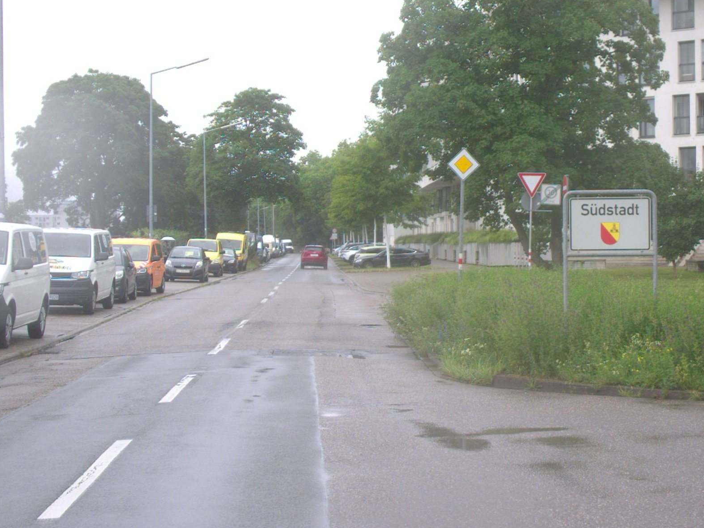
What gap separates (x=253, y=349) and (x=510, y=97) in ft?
114

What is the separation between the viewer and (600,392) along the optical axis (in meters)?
15.5

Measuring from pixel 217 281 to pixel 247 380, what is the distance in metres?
44.6

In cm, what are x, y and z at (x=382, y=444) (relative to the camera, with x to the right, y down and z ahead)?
(23, 134, 1144)

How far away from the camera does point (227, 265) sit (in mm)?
75997

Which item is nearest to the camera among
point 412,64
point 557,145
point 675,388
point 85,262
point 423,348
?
point 675,388

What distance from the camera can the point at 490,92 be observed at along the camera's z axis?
54.6 m

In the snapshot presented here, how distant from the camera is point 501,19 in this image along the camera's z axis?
56.1m

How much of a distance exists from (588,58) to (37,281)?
36.5 meters

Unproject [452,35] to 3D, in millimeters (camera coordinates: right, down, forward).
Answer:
(3602, -8103, 54766)

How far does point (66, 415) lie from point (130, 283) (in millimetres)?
27359

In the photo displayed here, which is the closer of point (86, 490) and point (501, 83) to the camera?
point (86, 490)

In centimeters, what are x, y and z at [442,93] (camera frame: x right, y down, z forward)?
(321, -596, 5409)

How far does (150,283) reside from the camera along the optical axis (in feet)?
145

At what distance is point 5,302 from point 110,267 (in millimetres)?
12017

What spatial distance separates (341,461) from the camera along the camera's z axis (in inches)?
418

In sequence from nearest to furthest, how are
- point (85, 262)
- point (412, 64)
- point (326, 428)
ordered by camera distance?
point (326, 428) → point (85, 262) → point (412, 64)

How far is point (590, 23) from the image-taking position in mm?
54259

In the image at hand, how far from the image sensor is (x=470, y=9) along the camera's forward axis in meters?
55.0

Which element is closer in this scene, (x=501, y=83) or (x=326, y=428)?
(x=326, y=428)

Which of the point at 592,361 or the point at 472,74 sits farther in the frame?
the point at 472,74

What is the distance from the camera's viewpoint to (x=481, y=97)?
54532 millimetres

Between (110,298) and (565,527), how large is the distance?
28.2 metres
